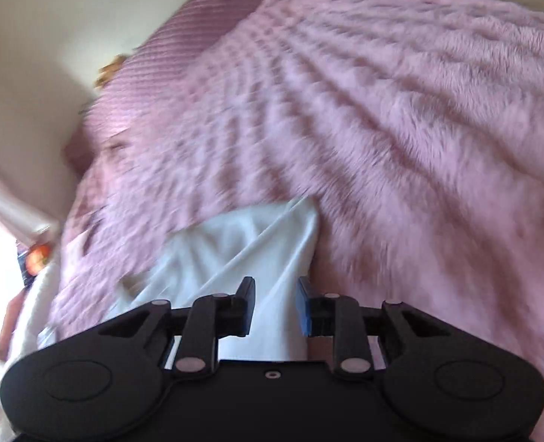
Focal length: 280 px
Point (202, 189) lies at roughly 0.48 meters from the camera.
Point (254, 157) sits 0.42 meters from the camera.
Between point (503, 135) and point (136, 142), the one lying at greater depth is point (136, 142).
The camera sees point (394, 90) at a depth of 0.28 meters.
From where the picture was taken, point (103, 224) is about 1.08 meters away.
